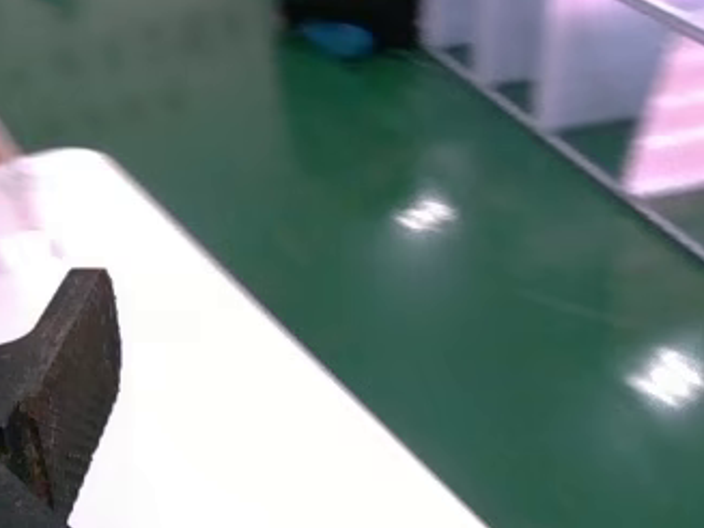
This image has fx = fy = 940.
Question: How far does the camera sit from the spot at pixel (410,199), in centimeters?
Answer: About 244.0cm.

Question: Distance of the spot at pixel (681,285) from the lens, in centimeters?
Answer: It's 208.1cm away.

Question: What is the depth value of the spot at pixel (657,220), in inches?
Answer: It's 90.3in away.

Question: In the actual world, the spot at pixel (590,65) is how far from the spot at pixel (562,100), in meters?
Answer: Just about 0.125m.

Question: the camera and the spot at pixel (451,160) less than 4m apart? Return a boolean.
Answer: true

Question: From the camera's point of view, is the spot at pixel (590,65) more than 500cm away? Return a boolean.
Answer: false

